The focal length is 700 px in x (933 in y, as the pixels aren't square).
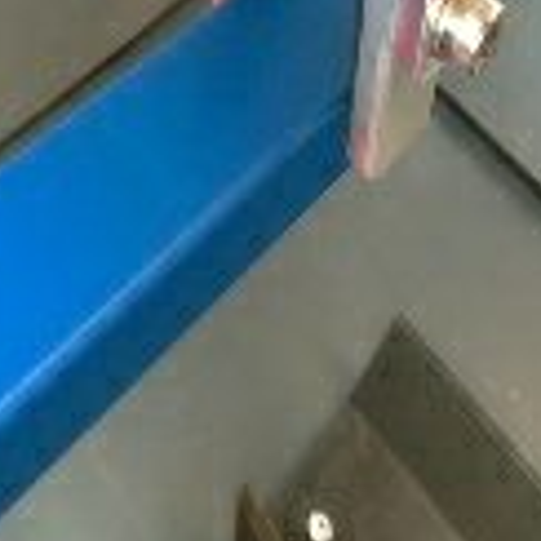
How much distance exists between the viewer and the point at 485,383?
35.5cm

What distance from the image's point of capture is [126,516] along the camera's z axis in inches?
12.60

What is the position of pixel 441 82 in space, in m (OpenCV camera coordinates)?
(0.102, -0.085, 0.409)

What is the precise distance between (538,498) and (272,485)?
0.117 meters

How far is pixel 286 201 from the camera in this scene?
0.451 ft

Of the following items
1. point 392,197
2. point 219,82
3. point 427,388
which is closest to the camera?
point 219,82

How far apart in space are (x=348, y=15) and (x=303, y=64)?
1.6 cm

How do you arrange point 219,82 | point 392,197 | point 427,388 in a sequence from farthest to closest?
point 392,197
point 427,388
point 219,82

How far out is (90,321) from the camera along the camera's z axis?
0.367 ft

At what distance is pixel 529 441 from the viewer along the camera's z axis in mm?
346

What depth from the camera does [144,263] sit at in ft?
0.384

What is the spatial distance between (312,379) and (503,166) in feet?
0.506

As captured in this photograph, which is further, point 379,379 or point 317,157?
point 379,379

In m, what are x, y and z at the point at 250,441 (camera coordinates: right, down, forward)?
(-0.009, 0.061, 0.336)

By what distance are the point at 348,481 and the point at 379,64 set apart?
228mm

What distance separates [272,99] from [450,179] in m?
0.282

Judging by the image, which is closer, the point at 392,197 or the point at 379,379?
the point at 379,379

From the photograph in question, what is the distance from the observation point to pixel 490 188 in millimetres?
398

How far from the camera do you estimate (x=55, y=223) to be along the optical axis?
12.0 cm

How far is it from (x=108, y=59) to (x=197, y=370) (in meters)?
0.158

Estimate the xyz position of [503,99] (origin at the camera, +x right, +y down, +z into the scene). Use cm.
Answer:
(13.4, -7.4, 39.5)

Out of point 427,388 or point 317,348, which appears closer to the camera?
point 427,388

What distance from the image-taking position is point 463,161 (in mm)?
404
